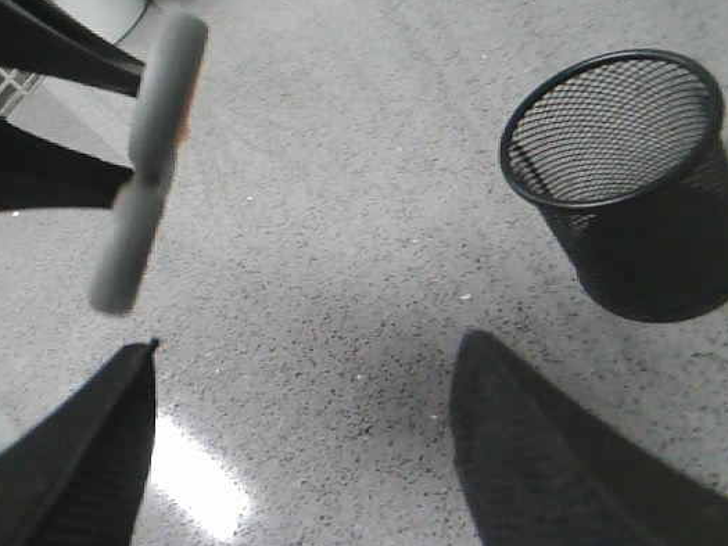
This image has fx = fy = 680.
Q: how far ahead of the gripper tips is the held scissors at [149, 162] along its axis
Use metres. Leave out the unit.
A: 0.057
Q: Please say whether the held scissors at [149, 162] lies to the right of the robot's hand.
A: No
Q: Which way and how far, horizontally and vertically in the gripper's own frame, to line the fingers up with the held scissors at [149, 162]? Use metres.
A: 0.038 to the left, 0.023 up
